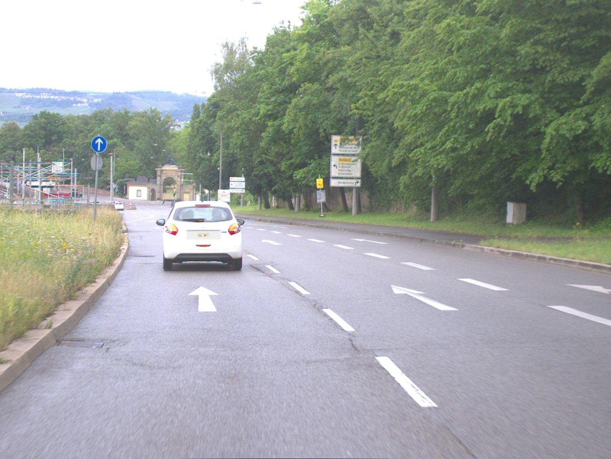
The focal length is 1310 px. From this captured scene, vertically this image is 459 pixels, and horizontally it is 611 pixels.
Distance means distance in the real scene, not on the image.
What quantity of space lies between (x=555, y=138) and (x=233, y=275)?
19738 millimetres

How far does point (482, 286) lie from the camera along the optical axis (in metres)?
23.3

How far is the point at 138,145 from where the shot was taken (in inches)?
1850

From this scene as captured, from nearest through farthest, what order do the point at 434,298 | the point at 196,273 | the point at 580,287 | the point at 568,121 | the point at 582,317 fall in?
the point at 582,317
the point at 434,298
the point at 580,287
the point at 196,273
the point at 568,121

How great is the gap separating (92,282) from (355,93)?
61.6 meters

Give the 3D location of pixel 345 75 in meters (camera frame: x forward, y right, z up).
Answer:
(78.84, 2.37, 9.17)

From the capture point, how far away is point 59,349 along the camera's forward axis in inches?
525

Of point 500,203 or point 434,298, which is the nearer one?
point 434,298

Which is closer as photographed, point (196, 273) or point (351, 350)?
point (351, 350)

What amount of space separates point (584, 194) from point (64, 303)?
31.8m

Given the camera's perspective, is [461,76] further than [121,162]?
No

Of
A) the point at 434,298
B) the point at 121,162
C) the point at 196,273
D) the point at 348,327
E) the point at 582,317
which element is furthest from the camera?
the point at 121,162

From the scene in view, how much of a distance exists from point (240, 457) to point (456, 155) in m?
35.5

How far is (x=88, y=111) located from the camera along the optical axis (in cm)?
4672

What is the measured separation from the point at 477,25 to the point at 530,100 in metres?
5.32

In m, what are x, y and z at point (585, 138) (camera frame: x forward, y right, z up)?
(39.79, 8.48, 2.74)

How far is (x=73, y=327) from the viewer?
1447 centimetres

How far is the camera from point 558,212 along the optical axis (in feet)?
167

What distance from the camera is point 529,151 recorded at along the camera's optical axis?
42.6m

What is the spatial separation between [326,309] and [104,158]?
1153 inches

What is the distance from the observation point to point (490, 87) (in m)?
41.9

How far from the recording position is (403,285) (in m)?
23.3

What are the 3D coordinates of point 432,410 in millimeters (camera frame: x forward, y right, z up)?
(9847, 949, -1346)
